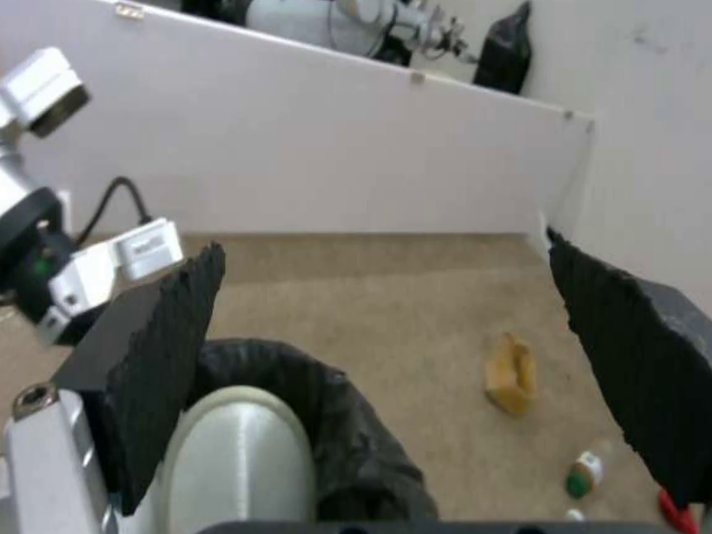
The camera is separated from the spot at pixel x=295, y=269 by 1101 mm.
From the viewpoint of this photo, the spot at pixel x=508, y=240 is 1609 mm away.
Behind the spot at pixel x=552, y=387, at a greater camera distance, sits the spot at pixel x=487, y=204, by 366 mm.
